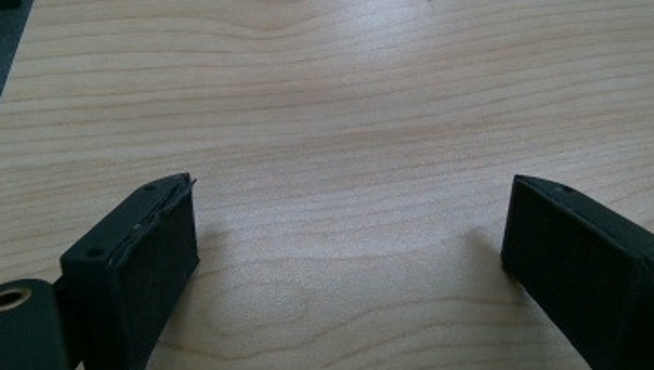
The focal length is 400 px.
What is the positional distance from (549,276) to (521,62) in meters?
0.085

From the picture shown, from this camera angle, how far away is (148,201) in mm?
76

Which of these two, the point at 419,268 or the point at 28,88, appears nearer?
the point at 419,268

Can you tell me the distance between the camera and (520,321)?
0.097 metres

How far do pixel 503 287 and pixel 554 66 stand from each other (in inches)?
3.18

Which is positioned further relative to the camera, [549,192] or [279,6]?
[279,6]

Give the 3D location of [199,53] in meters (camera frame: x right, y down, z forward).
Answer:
(-0.044, -0.045, 0.132)

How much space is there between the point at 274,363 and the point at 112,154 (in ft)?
0.247

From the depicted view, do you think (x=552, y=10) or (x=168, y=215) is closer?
(x=168, y=215)

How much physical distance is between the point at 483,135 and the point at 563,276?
0.057m

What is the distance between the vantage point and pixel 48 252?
0.330ft

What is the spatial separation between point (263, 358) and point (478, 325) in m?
0.052

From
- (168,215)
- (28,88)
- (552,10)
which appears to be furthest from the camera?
(552,10)

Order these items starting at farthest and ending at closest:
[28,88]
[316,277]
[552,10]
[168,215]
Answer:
[552,10]
[28,88]
[316,277]
[168,215]

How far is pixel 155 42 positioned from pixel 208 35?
1.8 cm

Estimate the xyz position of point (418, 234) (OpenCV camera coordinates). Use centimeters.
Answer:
(2.4, 1.3, 10.6)

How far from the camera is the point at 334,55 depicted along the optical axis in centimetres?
13.4

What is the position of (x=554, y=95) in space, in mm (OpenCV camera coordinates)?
(73, -29, 128)

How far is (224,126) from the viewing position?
0.393 ft

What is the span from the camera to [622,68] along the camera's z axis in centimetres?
13.5

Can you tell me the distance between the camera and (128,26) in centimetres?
13.8

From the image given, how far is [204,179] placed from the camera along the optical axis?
11.2 centimetres

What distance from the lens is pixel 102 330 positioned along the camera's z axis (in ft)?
0.204
